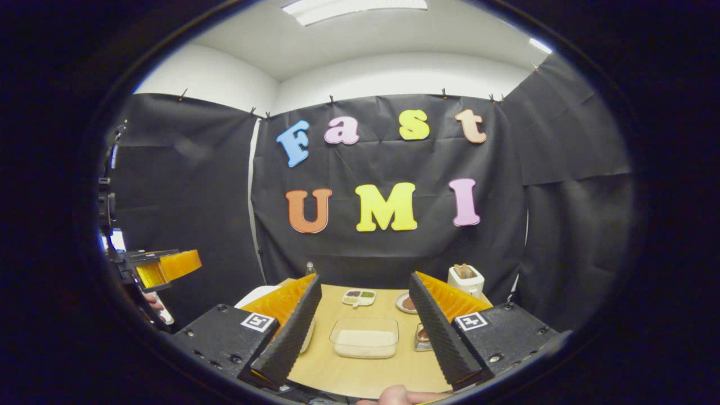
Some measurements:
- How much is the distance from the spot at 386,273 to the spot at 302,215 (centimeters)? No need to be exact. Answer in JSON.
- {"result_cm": 68}
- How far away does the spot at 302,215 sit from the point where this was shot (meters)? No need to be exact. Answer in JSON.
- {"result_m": 1.14}
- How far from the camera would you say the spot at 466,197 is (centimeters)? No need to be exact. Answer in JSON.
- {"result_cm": 96}
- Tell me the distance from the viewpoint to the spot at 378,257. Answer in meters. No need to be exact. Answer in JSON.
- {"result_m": 1.04}
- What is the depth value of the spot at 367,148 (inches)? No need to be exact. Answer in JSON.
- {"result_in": 44}
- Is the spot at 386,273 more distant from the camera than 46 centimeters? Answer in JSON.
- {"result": true}
